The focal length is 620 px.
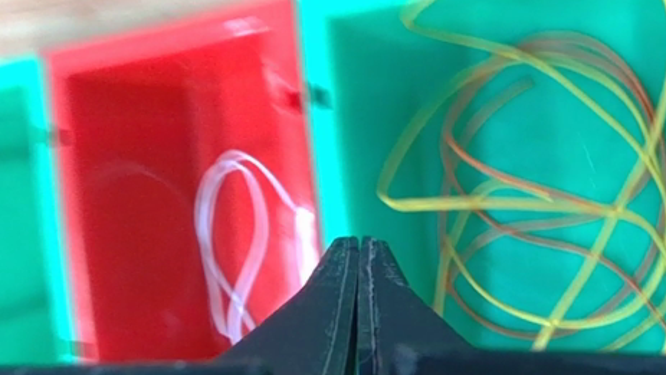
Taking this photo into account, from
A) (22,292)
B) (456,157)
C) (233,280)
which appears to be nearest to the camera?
(456,157)

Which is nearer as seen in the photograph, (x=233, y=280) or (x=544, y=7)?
(x=544, y=7)

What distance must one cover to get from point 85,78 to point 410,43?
13.3 cm

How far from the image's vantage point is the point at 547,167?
24.1 cm

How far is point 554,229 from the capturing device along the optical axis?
0.796 feet

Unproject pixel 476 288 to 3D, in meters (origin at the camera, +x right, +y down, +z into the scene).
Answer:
(0.061, 0.042, 0.259)

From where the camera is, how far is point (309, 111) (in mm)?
199

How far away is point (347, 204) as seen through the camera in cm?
19.9

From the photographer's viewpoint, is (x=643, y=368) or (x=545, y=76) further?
(x=545, y=76)

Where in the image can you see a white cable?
[235,237]

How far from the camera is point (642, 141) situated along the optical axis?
22.4 centimetres

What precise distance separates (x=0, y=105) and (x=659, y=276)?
309mm

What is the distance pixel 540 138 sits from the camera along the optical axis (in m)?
0.241

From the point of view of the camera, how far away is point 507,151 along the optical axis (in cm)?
24.7

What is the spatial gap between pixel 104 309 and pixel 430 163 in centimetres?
15.0

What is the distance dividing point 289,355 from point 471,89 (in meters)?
0.193

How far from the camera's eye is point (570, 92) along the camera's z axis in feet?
0.767

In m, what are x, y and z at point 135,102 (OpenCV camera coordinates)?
(-0.088, -0.038, 0.281)
